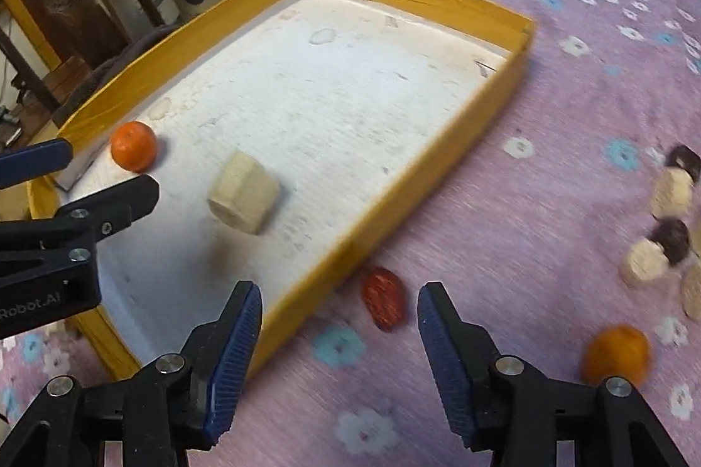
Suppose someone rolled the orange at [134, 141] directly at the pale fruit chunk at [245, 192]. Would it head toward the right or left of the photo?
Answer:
right
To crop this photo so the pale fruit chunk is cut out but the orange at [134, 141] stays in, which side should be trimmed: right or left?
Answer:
right
